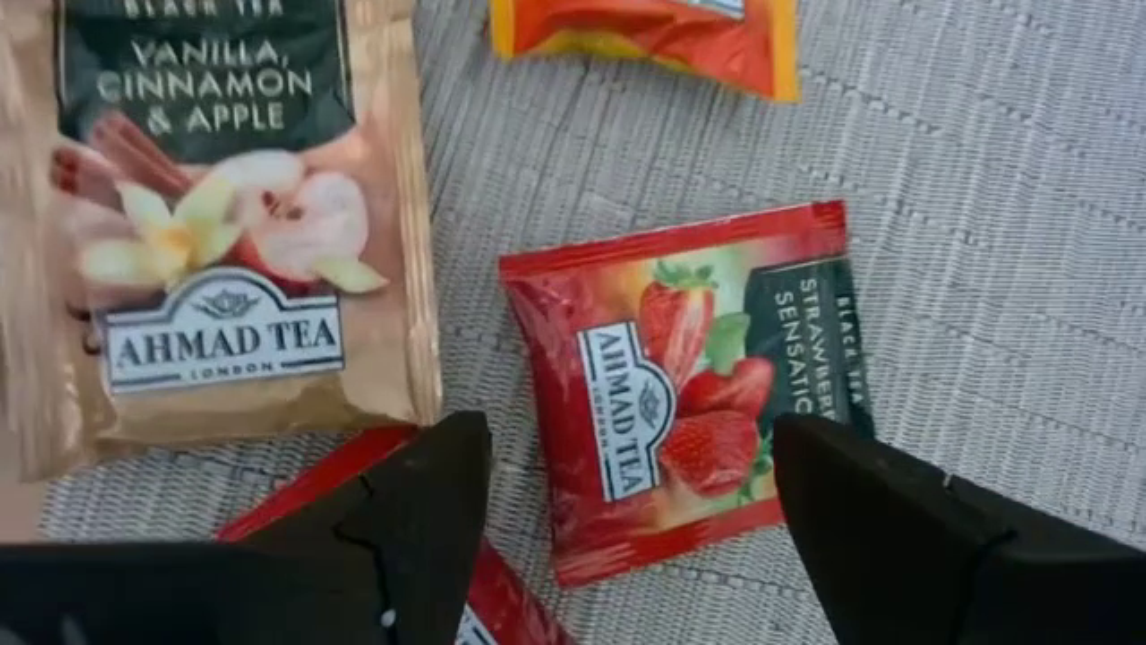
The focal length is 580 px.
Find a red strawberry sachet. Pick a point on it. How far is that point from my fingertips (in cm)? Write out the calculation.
Where the fingertips would meet: at (634, 423), depth ≈ 10.9 cm
Red strawberry sachet: at (690, 384), depth ≈ 11.5 cm
Ahead = object depth - fingertip depth = 11.5 - 10.9 = 0.6 cm
Right of the fingertips ≈ 1.2 cm
Down from the fingertips ≈ -0.7 cm
Total distance = √(ahead² + right² + down²) = √(0.6² + 1.2² + (-0.7)²) = 1.5 cm
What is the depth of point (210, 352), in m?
0.094
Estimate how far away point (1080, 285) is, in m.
0.148
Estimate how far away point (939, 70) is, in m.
0.135
